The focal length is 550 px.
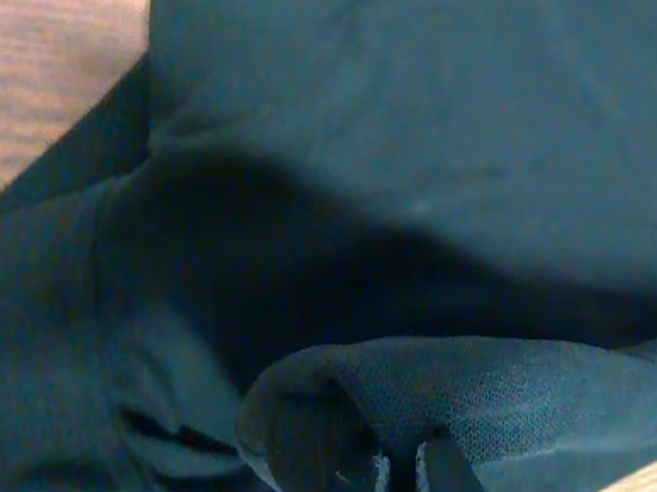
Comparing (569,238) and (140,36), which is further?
(569,238)

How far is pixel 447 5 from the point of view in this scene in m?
0.305

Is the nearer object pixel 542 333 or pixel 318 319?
pixel 318 319

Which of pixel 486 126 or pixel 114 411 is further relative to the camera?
pixel 486 126

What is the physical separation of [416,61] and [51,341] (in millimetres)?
210

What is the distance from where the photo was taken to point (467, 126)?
28.6 cm

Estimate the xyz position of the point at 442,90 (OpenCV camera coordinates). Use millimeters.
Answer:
(61, -82, 287)

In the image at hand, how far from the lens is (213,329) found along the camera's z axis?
0.724 ft

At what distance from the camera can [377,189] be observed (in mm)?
258

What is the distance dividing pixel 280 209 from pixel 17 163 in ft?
0.323

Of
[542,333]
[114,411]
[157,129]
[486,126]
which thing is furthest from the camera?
[486,126]

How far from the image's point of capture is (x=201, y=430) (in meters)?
0.209

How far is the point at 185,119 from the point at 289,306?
0.089m

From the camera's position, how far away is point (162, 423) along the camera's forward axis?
0.672ft

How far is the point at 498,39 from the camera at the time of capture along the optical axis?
309mm

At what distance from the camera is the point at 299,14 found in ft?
0.899

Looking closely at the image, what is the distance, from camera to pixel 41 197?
8.55 inches

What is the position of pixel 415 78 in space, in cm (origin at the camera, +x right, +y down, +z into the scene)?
(4.5, -8.7, 28.4)

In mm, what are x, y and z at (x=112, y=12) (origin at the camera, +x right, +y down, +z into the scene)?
(-90, -99, 247)

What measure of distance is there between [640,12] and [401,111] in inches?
8.49

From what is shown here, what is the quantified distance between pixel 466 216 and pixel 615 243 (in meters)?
0.098

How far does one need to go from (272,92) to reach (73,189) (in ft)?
0.303

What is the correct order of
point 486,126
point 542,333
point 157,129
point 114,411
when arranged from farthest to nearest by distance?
1. point 486,126
2. point 542,333
3. point 157,129
4. point 114,411
